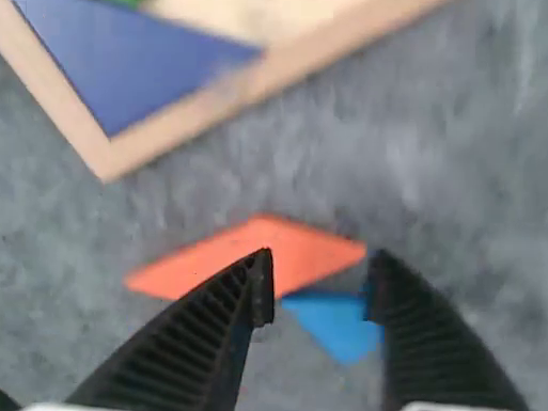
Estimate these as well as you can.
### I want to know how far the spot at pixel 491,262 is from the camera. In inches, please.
Around 6.7 inches.

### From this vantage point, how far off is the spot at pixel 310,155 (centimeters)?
That's 15.3 centimeters.

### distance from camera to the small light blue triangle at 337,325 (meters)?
It's 0.169 meters away.

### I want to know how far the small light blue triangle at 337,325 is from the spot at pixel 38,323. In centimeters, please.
It's about 10.1 centimeters.

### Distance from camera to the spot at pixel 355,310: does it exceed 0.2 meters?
no

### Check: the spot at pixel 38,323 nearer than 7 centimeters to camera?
no

